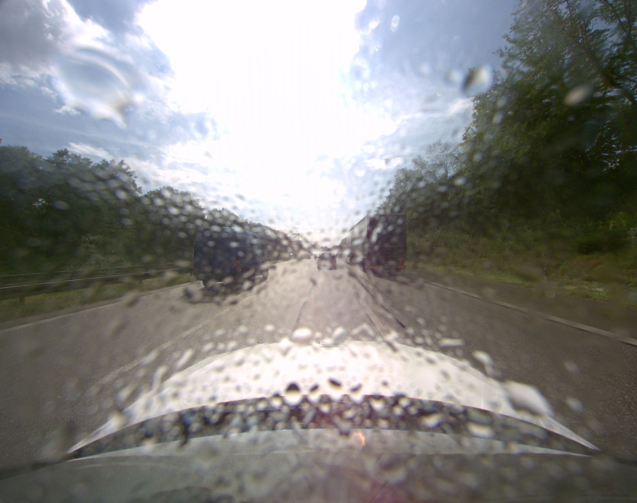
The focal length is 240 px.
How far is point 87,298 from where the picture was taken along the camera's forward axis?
7.59 m

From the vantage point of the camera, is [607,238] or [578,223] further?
[578,223]

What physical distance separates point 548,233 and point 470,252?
19.1 feet

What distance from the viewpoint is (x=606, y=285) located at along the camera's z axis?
30.5ft

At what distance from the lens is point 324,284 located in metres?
11.0

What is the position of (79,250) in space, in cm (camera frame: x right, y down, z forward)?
(-3460, 11, 3387)

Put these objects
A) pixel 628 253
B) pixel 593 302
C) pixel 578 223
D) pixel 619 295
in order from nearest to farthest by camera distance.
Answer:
pixel 593 302
pixel 619 295
pixel 628 253
pixel 578 223

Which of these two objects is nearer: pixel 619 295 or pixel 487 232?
pixel 619 295

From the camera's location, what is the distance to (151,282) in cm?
1250

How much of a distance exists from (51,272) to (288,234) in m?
58.2

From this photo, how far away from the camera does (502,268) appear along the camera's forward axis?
1526 cm

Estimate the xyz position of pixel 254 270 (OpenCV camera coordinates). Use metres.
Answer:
(-3.47, 1.00, 12.05)

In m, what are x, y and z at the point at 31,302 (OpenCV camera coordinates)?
(-7.95, 1.41, 6.50)

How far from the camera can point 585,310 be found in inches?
227

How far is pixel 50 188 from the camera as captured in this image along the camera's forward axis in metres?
31.6

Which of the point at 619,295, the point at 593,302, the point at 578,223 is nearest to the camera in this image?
the point at 593,302

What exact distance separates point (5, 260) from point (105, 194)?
14.1m

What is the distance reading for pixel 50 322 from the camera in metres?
5.37

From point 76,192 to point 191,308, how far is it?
39999 millimetres

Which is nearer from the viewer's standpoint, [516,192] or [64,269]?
[516,192]

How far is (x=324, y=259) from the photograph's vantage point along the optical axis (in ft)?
69.0

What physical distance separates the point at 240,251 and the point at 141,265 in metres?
40.0

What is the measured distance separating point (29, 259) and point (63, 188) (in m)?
10.1
